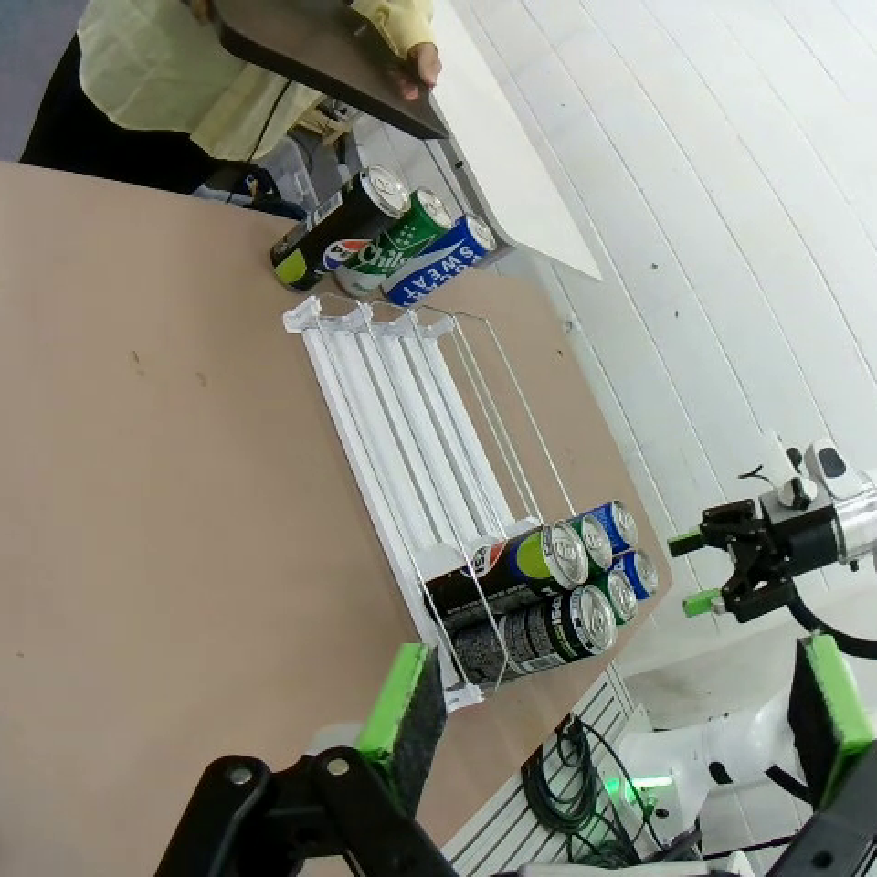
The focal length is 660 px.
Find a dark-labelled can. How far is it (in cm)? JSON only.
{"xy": [539, 565], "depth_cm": 49.2}
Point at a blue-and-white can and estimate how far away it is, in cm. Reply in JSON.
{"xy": [470, 238], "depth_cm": 67.0}
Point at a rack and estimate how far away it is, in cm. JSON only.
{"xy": [393, 366], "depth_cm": 67.2}
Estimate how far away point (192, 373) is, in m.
0.451
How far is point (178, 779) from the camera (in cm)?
31.5
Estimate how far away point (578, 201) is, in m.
2.072
